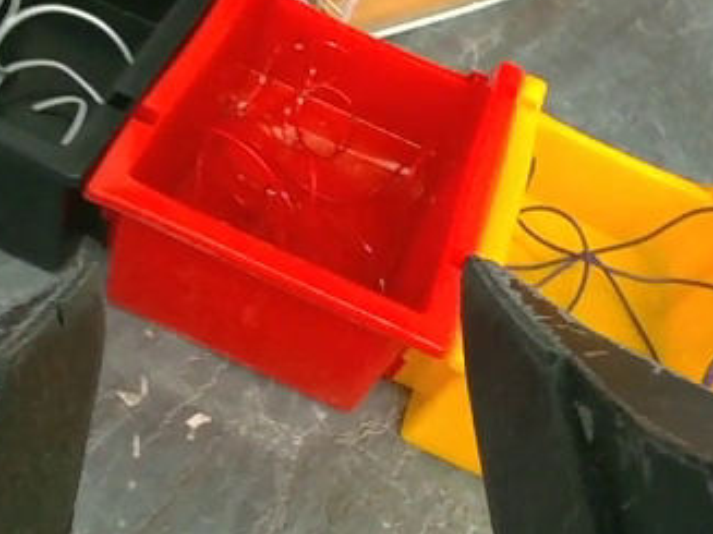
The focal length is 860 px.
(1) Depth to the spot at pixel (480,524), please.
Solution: 32.1 cm
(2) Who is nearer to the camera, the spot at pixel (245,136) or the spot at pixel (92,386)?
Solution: the spot at pixel (92,386)
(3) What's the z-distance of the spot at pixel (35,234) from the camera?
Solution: 29.5 cm
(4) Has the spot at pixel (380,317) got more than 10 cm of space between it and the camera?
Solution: yep
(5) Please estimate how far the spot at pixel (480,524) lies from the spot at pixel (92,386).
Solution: 21.3 cm
